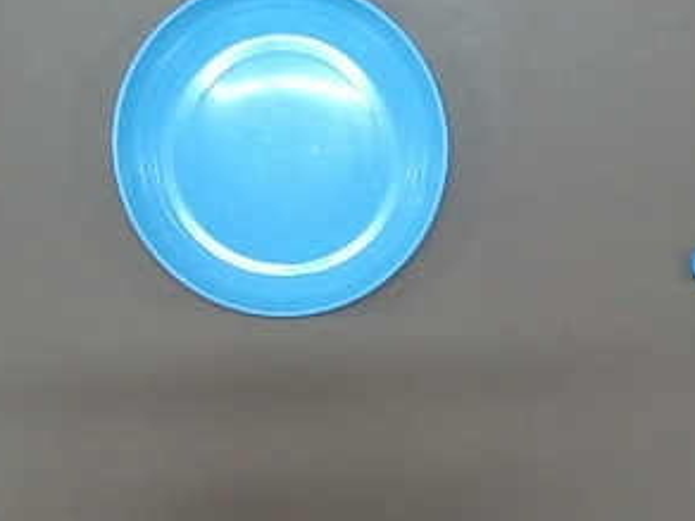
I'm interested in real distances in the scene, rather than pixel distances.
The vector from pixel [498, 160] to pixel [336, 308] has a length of 13.7 centimeters.
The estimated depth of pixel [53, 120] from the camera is 57.3 centimeters.
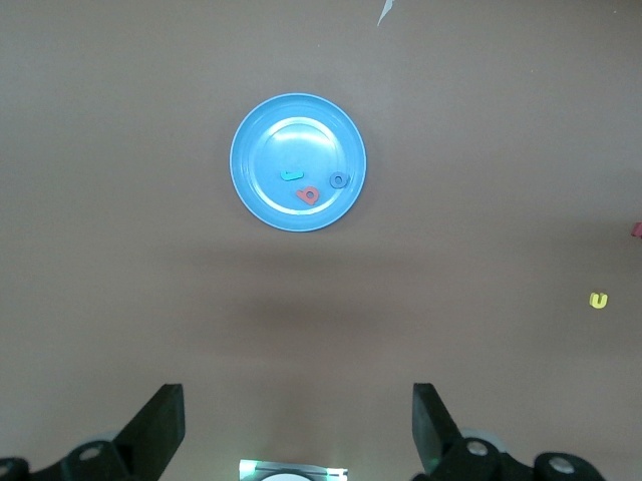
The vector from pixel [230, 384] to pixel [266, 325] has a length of 12.6 centimeters.
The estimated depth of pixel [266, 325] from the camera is 63.6 centimeters.
